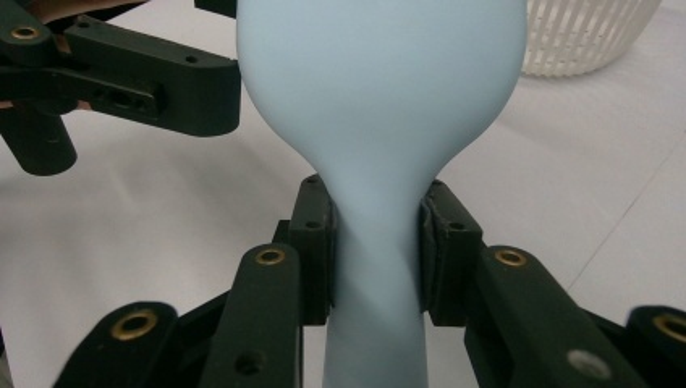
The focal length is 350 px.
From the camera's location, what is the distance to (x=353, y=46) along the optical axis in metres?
0.065

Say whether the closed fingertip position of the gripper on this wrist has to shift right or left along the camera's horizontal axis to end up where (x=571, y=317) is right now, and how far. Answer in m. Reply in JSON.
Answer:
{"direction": "right", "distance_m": 0.027}

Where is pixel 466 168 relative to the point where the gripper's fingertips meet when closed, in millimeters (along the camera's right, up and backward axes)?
(63, 21, -91)

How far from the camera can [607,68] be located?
23.2cm

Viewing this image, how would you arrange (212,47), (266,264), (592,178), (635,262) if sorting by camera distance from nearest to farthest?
(266,264), (635,262), (592,178), (212,47)

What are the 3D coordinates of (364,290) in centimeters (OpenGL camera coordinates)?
(0.5, -2.3, -8.5)

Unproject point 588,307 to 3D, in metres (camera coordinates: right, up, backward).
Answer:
(0.106, -0.049, -0.151)

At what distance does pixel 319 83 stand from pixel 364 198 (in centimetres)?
2.9

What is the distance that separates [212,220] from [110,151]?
12.1cm

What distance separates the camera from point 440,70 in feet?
0.222

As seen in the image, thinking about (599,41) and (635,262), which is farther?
(599,41)

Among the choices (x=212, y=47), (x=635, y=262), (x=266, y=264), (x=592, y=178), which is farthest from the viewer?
(x=212, y=47)

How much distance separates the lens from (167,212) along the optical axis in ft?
0.723

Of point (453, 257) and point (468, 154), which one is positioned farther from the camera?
point (468, 154)

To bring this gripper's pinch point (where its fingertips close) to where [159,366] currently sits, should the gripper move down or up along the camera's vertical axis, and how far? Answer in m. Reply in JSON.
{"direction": "down", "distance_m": 0.019}

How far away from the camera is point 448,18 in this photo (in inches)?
2.56

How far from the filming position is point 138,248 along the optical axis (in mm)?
208

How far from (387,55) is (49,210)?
27.2 cm

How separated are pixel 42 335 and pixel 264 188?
139 millimetres

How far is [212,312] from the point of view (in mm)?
68

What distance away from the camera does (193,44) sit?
1.125 ft

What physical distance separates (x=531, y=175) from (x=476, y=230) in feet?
0.469

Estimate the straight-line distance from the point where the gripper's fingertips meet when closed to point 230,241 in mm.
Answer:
115

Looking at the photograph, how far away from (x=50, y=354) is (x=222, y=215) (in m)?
0.108

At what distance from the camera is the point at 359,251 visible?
0.085m

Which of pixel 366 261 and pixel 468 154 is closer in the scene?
pixel 366 261

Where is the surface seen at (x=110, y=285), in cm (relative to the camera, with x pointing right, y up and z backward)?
(-13.0, -5.1, -19.6)
